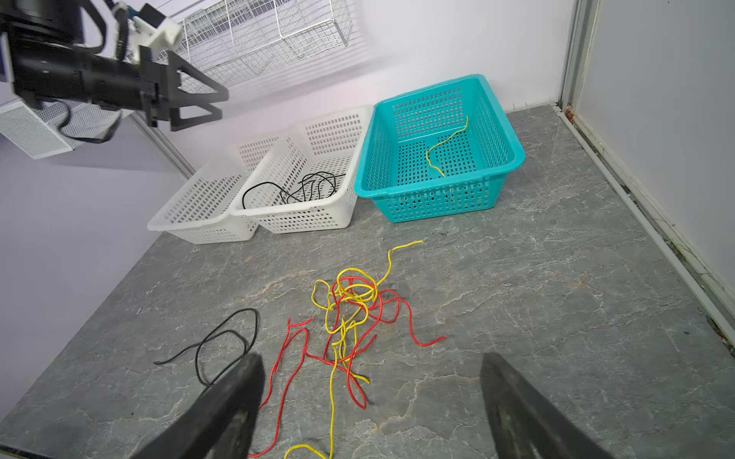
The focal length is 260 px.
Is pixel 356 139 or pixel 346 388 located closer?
pixel 346 388

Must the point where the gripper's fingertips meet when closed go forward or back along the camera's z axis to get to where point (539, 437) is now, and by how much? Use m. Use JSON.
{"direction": "back", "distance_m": 0.033}

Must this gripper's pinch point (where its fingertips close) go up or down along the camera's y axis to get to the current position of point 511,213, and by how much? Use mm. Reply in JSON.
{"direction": "up", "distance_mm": 62}

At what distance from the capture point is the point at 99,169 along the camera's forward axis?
71.9 cm

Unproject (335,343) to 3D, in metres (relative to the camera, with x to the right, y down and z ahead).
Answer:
(-0.052, 0.168, 0.375)

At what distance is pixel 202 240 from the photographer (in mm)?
635

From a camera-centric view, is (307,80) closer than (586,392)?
No

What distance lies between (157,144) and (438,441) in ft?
3.584

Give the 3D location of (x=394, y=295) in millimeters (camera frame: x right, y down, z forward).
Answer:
(35, 110, 403)

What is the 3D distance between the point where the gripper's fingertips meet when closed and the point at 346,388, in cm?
28.6

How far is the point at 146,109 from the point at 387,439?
48.8cm

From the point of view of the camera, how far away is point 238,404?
0.267ft

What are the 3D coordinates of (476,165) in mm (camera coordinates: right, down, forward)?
(217, -106, 534)

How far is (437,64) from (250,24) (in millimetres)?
457

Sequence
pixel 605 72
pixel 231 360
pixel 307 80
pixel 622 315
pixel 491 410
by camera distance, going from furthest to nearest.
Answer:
pixel 307 80 > pixel 605 72 > pixel 231 360 > pixel 622 315 > pixel 491 410

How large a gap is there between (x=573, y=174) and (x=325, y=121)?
1.864 feet

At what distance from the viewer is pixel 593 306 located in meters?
0.308

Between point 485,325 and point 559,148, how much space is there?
376 millimetres

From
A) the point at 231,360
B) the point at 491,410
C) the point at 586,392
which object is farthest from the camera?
the point at 231,360

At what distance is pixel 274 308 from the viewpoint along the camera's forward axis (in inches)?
18.03

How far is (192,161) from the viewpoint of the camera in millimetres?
935

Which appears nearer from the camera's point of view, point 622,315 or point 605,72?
point 622,315

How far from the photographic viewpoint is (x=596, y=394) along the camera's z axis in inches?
10.18

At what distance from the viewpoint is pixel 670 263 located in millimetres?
313

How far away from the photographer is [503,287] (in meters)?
0.357

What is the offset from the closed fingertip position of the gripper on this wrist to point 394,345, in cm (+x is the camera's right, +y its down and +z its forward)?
(3.2, 11.0, 25.8)

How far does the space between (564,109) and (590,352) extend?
22.29 inches
